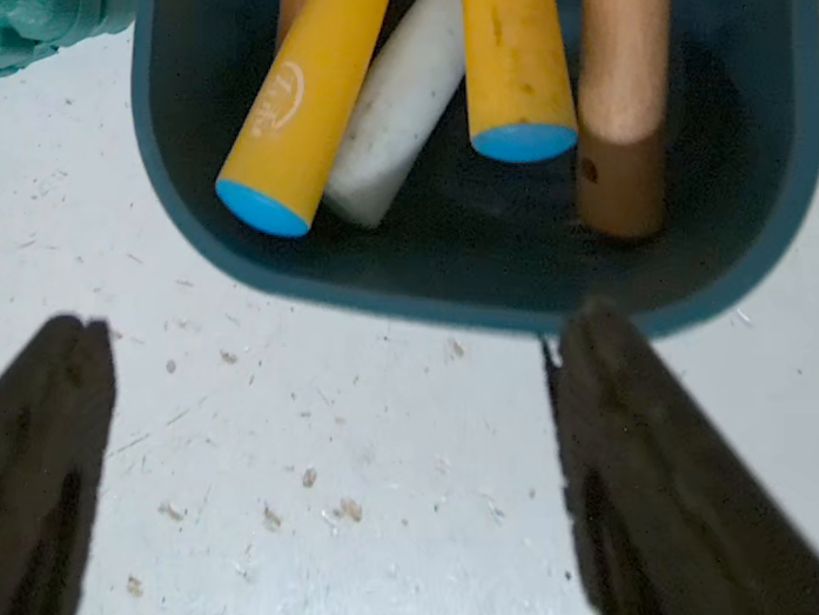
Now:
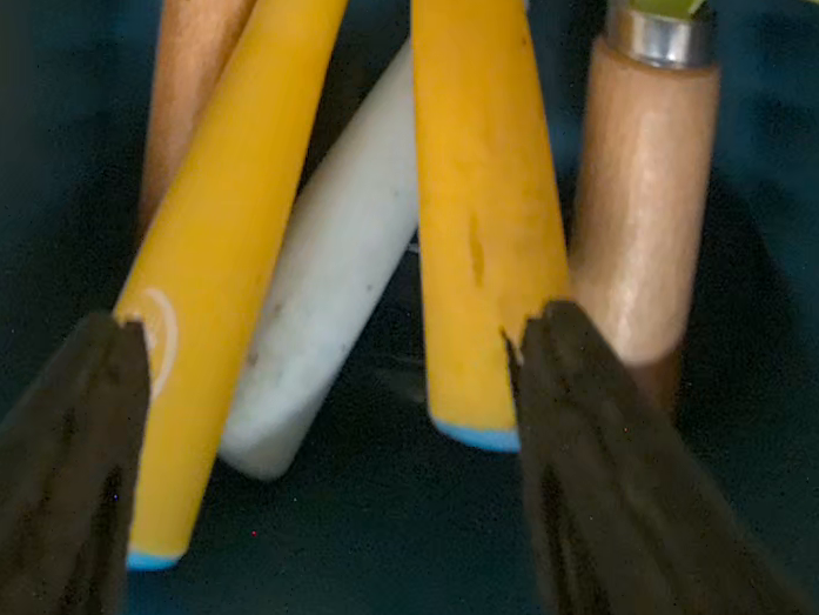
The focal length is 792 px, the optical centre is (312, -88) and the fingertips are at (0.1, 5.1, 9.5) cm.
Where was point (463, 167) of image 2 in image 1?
out of view
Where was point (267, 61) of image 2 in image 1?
out of view
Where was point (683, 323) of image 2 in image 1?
[659, 114]
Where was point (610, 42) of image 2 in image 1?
out of view
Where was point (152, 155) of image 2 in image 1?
[285, 10]
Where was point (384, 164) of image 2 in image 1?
[443, 11]
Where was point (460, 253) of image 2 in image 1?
[486, 26]
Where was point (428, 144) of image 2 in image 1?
out of view
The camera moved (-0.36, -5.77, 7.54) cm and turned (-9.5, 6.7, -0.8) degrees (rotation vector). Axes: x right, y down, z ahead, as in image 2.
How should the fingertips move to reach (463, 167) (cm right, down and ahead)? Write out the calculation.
Match in image 1: out of view, so can't triangulate
Estimated depth ≈ 13.3 cm
Right of the camera ≈ 2.5 cm
Down from the camera ≈ 4.0 cm
Offset = (right, down, depth) - fingertips = (2.5, 4.0, 13.3) - (0.1, 5.1, 9.5) = (2.4, -1.1, 3.8) cm
If I closed now, would that point be between the fingertips? no
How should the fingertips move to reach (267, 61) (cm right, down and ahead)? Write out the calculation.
Match in image 1: out of view, so can't triangulate
Estimated depth ≈ 15.3 cm
Right of the camera ≈ -0.9 cm
Down from the camera ≈ 2.7 cm
Offset = (right, down, depth) - fingertips = (-0.9, 2.7, 15.3) - (0.1, 5.1, 9.5) = (-1.0, -2.4, 5.8) cm
If I closed now, would that point be between the fingertips? no
